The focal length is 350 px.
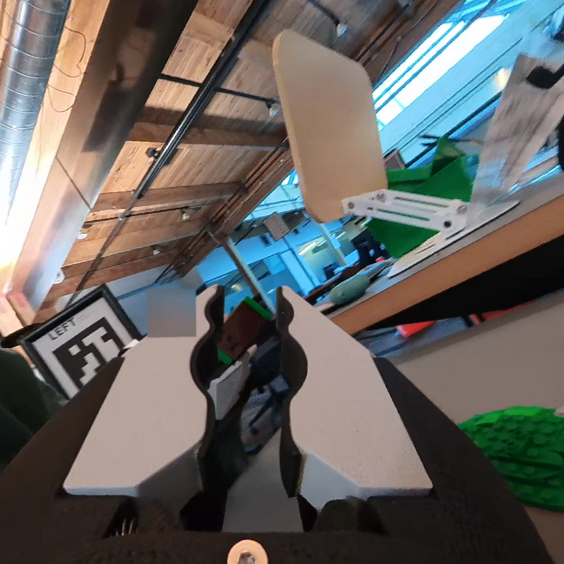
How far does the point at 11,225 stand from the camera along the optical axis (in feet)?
10.416

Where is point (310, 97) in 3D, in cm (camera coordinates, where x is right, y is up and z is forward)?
(3.2, 23.9, 50.1)

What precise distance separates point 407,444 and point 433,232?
0.743m

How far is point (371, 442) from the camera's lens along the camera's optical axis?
0.231 feet

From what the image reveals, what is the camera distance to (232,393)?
0.648 feet

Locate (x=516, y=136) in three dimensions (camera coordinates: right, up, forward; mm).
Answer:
(303, 186, 520)

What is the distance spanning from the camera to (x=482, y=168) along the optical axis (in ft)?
1.540

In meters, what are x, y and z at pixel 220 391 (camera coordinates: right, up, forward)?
(-0.036, -0.064, 0.190)

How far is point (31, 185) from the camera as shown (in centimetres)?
288.5

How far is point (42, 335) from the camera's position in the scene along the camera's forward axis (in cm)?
78.4

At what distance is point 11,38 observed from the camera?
184.6 centimetres

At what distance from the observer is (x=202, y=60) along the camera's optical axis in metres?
3.918

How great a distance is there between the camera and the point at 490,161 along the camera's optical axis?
48.4cm
